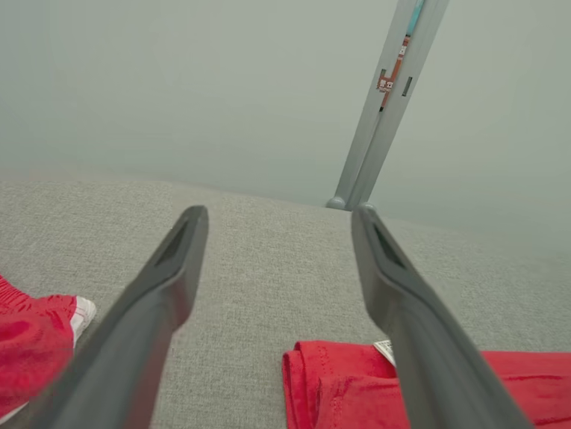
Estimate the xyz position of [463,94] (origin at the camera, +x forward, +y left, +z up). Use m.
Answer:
(0.672, -0.327, 0.221)

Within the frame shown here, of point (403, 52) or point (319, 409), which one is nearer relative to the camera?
point (319, 409)

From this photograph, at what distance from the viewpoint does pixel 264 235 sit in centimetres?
35.1

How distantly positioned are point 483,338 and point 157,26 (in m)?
0.616

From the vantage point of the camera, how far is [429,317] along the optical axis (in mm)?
73

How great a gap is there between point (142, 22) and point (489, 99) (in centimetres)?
63.1

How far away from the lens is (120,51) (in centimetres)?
59.0

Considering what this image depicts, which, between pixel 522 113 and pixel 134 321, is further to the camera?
pixel 522 113

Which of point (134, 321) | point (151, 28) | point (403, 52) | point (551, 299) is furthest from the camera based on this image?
point (403, 52)

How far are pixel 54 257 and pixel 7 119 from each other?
546 mm

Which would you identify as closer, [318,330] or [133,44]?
[318,330]

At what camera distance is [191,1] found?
560mm

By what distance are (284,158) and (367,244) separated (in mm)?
632

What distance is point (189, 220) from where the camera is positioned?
9.7 cm

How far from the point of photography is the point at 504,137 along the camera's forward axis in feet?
2.364

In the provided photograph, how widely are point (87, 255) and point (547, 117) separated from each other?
2.667ft

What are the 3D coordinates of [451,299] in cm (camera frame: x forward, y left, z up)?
(33.0, -14.6, -7.4)

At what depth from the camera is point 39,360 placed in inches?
6.37

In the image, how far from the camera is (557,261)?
0.470 m

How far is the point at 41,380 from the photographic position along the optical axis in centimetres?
16.1

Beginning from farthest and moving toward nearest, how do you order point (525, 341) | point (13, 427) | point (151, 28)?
point (151, 28)
point (525, 341)
point (13, 427)

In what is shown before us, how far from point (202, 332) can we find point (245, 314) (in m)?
0.034

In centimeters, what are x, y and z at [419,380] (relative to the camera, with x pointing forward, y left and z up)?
(6.7, -2.4, -2.9)
